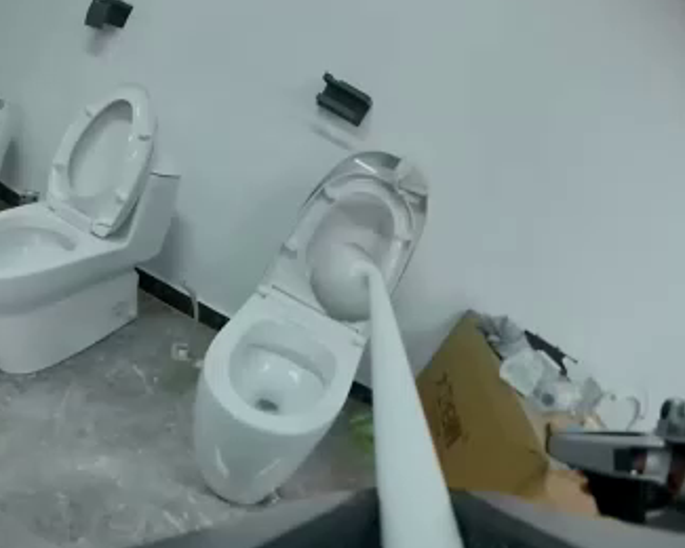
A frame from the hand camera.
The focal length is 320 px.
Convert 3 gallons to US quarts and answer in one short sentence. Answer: 3 US gallons equal 12 US quarts.
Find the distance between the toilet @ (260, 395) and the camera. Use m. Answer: 0.966 meters
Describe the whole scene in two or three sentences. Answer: Several white toilets stand along a pale wall, with dark holders mounted above them. A long white object reaches up from the bottom edge toward the raised lid of the middle toilet. On the right, a brown cardboard box sits near a pile of clear and whitish plastic-looking items.
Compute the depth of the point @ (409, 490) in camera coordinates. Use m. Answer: 0.092 meters
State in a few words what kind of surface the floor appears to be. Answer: A mottled grey, stone-like floor.
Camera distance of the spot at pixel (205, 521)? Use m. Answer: 0.677 meters
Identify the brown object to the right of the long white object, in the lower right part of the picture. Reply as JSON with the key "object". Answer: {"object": "cardboard box"}
